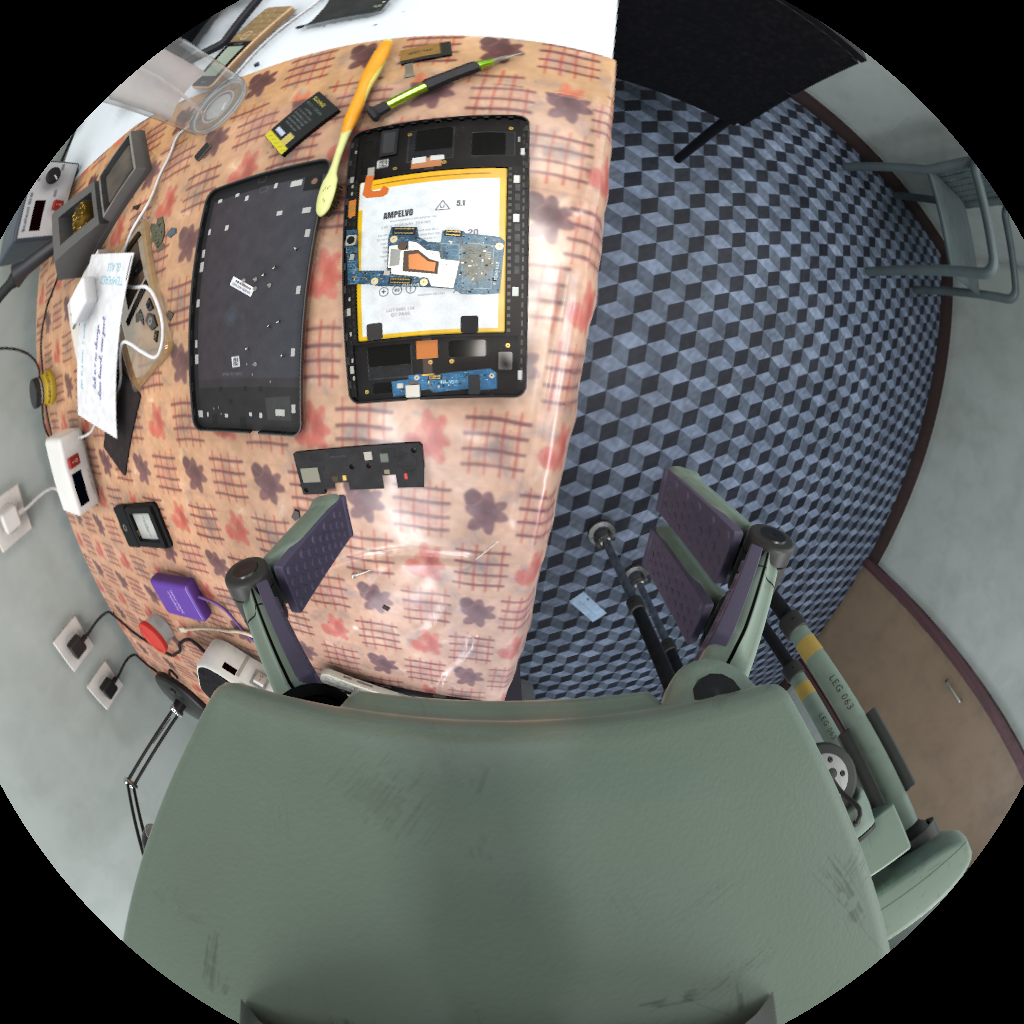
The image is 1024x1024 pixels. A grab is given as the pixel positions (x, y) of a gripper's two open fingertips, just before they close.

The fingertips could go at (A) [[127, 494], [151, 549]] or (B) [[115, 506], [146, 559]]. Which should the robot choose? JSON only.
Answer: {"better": "A", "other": "off_balance"}

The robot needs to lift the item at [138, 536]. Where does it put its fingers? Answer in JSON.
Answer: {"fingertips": [[129, 492], [160, 551]]}

